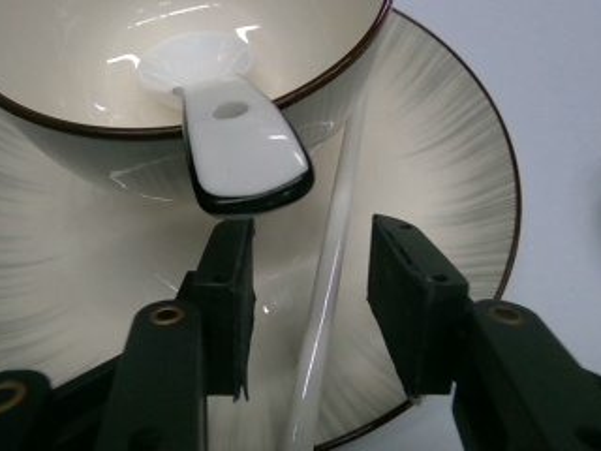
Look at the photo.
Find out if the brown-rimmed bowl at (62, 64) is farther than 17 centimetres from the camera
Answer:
no
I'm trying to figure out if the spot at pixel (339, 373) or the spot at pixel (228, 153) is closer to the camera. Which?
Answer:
the spot at pixel (228, 153)
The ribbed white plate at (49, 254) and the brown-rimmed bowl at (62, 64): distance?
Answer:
about 6.3 centimetres
